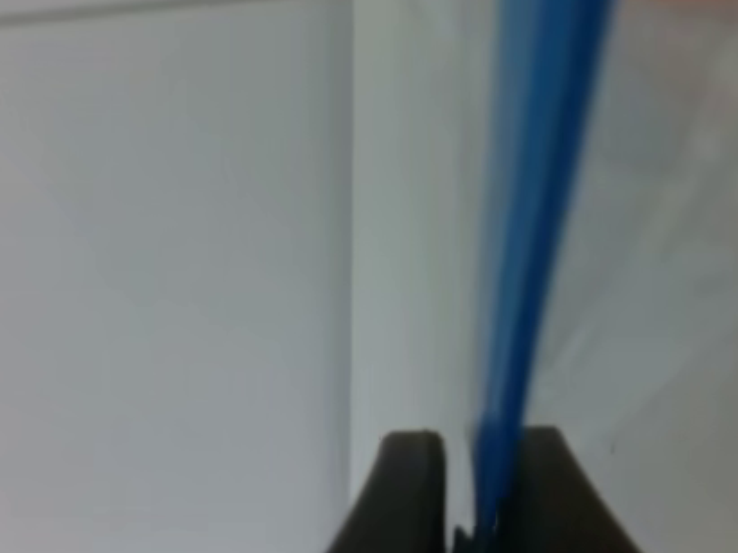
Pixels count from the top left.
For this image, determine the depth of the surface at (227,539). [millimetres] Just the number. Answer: 652
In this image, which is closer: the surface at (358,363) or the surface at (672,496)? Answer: surface at (672,496)
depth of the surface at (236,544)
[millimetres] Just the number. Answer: 659
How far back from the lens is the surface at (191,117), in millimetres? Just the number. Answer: 476
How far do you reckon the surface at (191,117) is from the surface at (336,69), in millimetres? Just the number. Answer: 68
